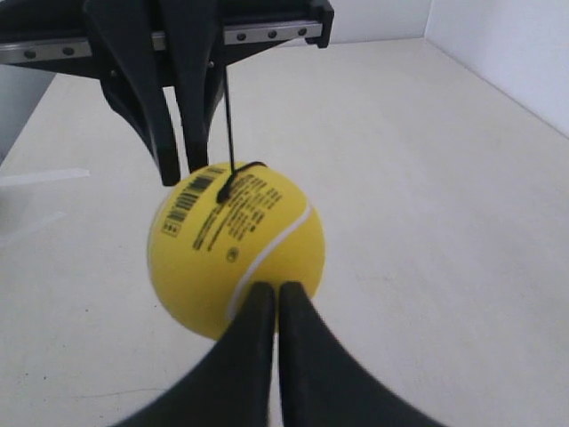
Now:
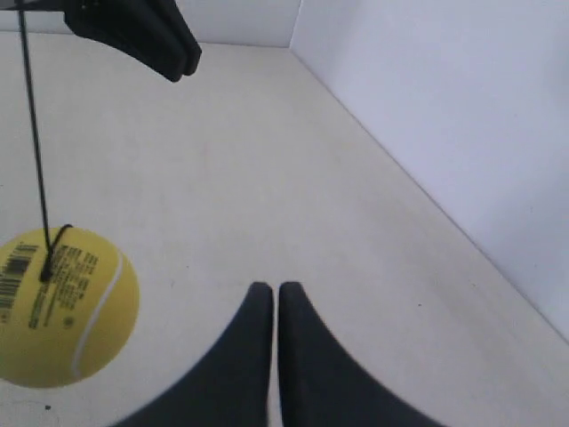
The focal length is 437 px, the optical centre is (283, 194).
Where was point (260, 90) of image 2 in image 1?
[394, 80]
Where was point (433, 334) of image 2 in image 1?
out of view
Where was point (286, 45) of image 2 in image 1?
[421, 35]
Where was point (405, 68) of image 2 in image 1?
out of view
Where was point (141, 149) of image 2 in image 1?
[272, 144]
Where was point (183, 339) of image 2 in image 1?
hidden
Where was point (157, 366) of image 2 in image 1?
hidden
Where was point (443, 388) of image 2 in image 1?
out of view
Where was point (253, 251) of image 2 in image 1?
[395, 241]
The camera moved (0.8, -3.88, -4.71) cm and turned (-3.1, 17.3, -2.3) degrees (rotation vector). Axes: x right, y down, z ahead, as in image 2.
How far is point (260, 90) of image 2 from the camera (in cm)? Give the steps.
Match in image 1: (394, 80)
Lens distortion: small
Without the rotation = (394, 80) rotated by (3.1, -17.3, 2.3) degrees = (265, 60)
Parallax in y = 60 - 90 = -30 px
Pixels from centre = 60 - 194 = -134 px
Depth = (focal length * move down - pixels from centre * move ahead) / parallax = (437 * (-3.88) - (-134) * (-4.71)) / (-30) = (-1695.56 - 631.14) / (-30) = -2326.7 / (-30) = 77.6 cm
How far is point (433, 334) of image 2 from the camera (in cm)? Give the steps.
Match in image 1: out of view, so can't triangulate
Depth: about 44.4 cm
